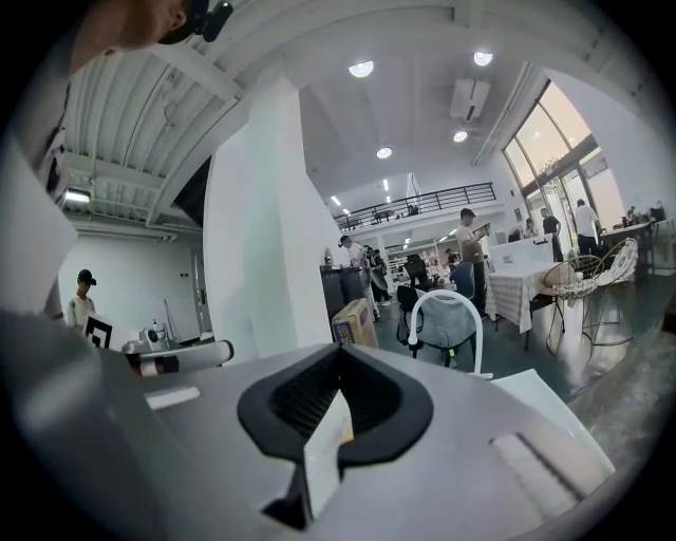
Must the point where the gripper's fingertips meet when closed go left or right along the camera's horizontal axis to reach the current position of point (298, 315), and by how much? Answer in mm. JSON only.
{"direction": "left", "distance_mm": 134}

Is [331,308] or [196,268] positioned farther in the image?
[196,268]

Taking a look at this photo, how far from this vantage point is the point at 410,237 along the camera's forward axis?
644.3 centimetres

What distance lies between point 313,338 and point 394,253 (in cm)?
667.9

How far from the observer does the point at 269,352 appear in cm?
50.3

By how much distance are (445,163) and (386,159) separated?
8.529 feet

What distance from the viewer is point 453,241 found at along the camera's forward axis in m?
5.607

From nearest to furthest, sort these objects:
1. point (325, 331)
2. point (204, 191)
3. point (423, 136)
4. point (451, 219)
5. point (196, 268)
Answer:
1. point (325, 331)
2. point (204, 191)
3. point (196, 268)
4. point (423, 136)
5. point (451, 219)

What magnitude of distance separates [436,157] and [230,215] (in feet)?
24.017

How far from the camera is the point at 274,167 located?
20.47 inches

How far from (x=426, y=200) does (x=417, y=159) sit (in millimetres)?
1711

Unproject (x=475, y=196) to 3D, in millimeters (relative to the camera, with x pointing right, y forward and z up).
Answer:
(5423, 5005, 2823)

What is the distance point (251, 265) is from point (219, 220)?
101.6cm

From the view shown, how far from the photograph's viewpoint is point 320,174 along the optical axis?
6183 mm

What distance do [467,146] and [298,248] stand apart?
7796mm

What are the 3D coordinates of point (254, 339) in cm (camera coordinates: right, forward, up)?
(-77.3, 122.7, -65.3)

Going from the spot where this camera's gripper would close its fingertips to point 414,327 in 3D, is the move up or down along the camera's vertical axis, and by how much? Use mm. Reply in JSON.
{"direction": "down", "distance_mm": 142}

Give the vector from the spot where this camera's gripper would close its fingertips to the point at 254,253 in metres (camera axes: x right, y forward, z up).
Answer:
(-0.308, 0.422, 0.099)

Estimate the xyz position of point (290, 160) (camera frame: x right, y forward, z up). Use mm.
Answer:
(-228, 624, 477)

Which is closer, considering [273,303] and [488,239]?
[273,303]

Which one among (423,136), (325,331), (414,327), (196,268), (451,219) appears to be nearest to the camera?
(414,327)

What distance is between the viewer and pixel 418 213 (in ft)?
19.285

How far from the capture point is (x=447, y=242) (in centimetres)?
571.1

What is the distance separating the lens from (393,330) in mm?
2401

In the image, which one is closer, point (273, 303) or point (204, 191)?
point (273, 303)

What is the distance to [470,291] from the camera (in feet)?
5.011

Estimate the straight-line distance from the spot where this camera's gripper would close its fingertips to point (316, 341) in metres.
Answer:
0.522
